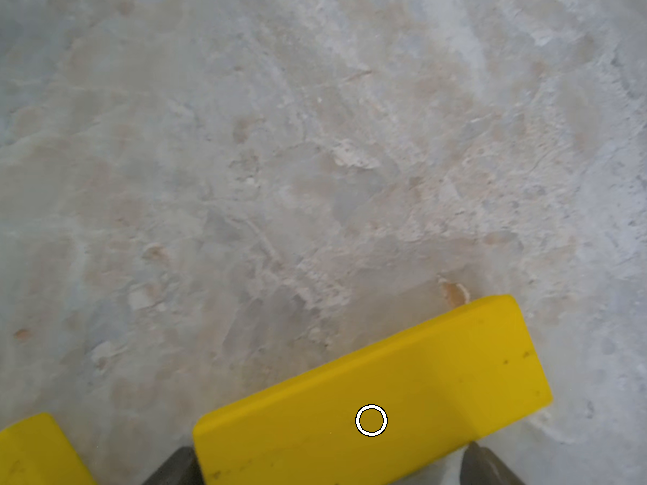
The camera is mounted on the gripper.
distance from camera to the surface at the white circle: 8.8 centimetres
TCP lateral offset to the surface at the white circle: right 0.8 centimetres
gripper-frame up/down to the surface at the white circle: up 1.5 centimetres
